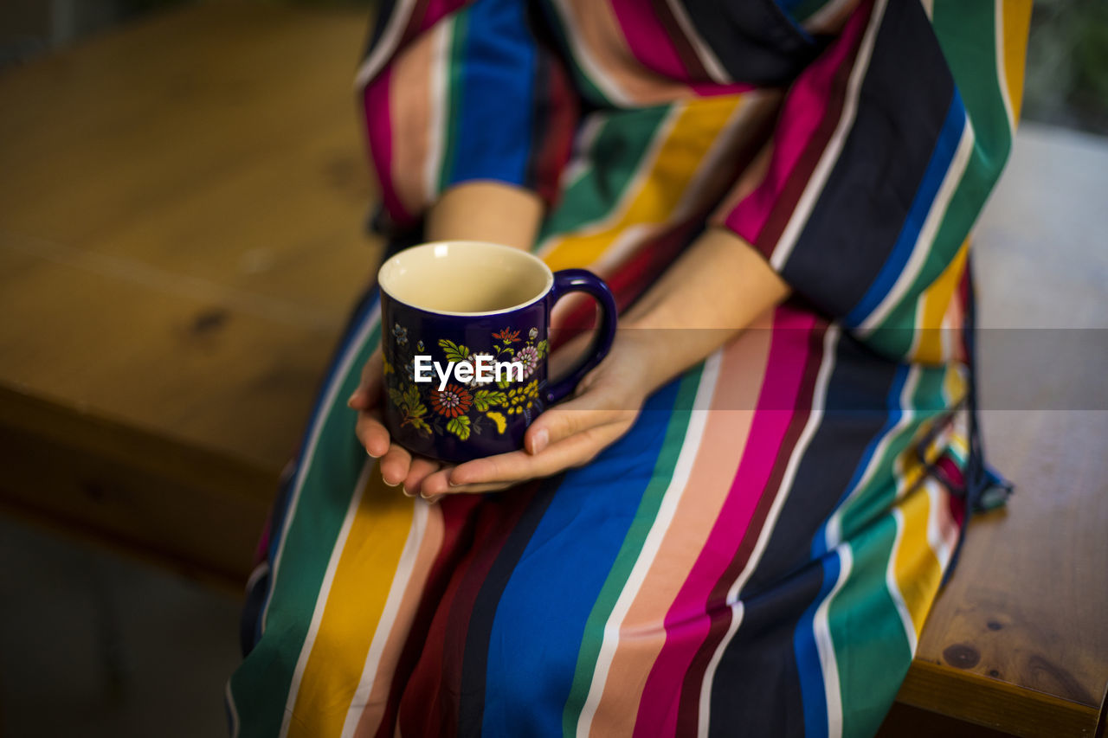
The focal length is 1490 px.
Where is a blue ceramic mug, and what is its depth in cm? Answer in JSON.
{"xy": [475, 344], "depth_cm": 69.5}
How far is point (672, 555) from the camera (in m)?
0.762
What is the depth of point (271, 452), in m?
0.999
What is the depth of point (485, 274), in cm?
75.5
